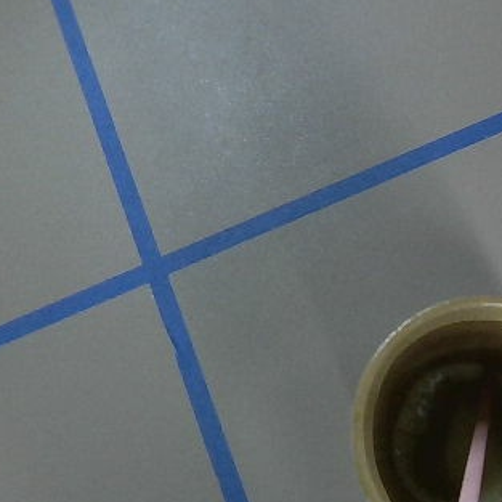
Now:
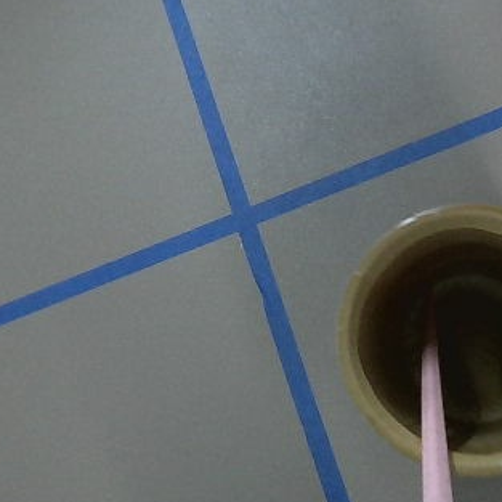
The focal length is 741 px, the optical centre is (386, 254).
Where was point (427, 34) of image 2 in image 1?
[335, 81]
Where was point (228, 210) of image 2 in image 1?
[138, 262]
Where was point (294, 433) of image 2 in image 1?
[209, 487]
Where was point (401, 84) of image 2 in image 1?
[311, 130]
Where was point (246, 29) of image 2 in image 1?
[154, 78]
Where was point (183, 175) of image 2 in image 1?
[92, 227]
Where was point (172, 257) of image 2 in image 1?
[81, 311]
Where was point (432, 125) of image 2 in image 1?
[342, 170]
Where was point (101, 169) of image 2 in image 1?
[6, 222]
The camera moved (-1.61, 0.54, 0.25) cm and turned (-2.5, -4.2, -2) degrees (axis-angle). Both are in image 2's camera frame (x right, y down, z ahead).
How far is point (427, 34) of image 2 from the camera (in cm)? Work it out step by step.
Match in image 1: (335, 81)
Lens distortion: small
With the camera's turn undone = (335, 81) rotated by (2.5, 4.2, 2) degrees = (396, 46)
Parallax in x = 396 - 427 = -31 px
Pixels from centre = 396 - 386 = 10 px
Depth = (focal length * move right - pixels from centre * move ahead) / parallax = (741 * (-1.61) - 10 * 0.25) / (-31) = (-1193.01 - 2.5) / (-31) = -1195.51 / (-31) = 38.6 cm
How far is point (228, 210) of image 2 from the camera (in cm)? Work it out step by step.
Match in image 1: (138, 262)
Lens distortion: small
With the camera's turn undone = (138, 262) rotated by (2.5, 4.2, 2) degrees = (197, 222)
Parallax in x = 197 - 228 = -31 px
Pixels from centre = 197 - 386 = -189 px
Depth = (focal length * move right - pixels from centre * move ahead) / parallax = (741 * (-1.61) - (-189) * 0.25) / (-31) = (-1193.01 - (-47.25)) / (-31) = -1145.76 / (-31) = 37.0 cm
